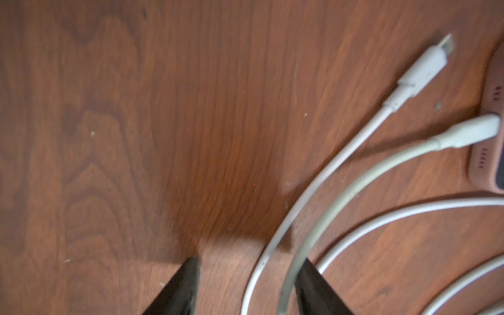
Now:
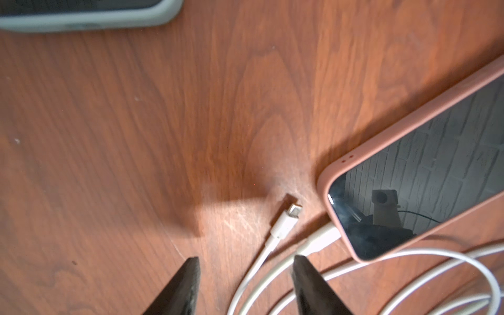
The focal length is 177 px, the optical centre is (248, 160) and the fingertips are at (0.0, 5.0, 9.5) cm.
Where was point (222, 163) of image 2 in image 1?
out of view
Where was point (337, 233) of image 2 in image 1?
[492, 129]
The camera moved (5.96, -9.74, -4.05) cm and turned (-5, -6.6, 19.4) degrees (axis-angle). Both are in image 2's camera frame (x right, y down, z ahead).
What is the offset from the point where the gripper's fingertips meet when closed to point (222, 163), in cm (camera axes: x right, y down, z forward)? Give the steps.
Match in image 1: out of view, so can't triangulate
Estimated depth ≈ 9.4 cm
Right of the camera = (x − centre x) × depth / focal length = (222 − 248) × 9.4 / 177 = -1.4 cm
Down from the camera = (y − centre y) × depth / focal length = (163 − 160) × 9.4 / 177 = 0.2 cm
From the fingertips = (right, down, depth) − fingertips = (-1.4, 0.2, 9.4) − (0.0, 5.0, 9.5) = (-1.4, -4.8, -0.1) cm
Between the fingers? no
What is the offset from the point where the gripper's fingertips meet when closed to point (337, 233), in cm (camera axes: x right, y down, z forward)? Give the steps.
Match in image 1: (492, 129)
Lens distortion: small
With the camera's turn undone = (492, 129) rotated by (5, 6.6, -19.4) degrees = (541, 2)
Shift in y = 2 − 233 = -231 px
Pixels from centre = 2 − 160 = -158 px
Depth = (focal length × move down − pixels from centre × move ahead) / shift = (177 × (-9.74) − (-158) × (-4.05)) / (-231) = (-1723.98 − 639.9) / (-231) = -2363.88 / (-231) = 10.2 cm
Right of the camera ≈ 5.1 cm
Down from the camera ≈ 3.9 cm
From the fingertips = (right, down, depth) − fingertips = (5.1, 3.9, 10.2) − (0.0, 5.0, 9.5) = (5.1, -1.1, 0.7) cm
Between the fingers? no
